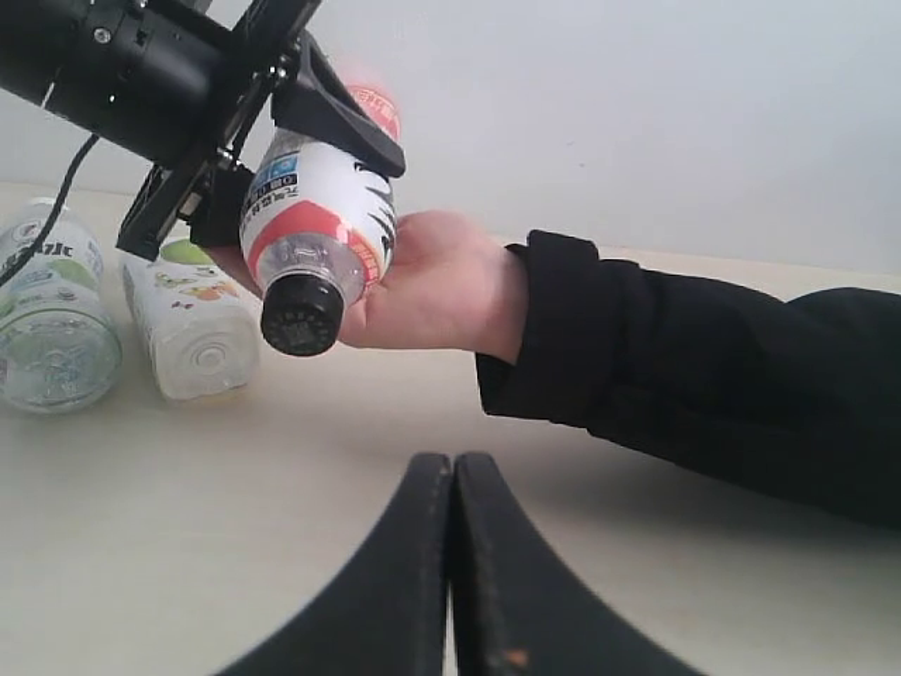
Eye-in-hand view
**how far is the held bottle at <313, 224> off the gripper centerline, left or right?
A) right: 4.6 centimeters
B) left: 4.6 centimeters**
B) left: 4.6 centimeters

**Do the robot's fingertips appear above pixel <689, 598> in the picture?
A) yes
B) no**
A) yes

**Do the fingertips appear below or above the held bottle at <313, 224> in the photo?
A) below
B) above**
A) below

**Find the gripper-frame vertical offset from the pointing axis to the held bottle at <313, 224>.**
Up: 1.4 centimeters.

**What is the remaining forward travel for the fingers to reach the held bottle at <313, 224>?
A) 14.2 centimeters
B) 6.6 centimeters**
A) 14.2 centimeters

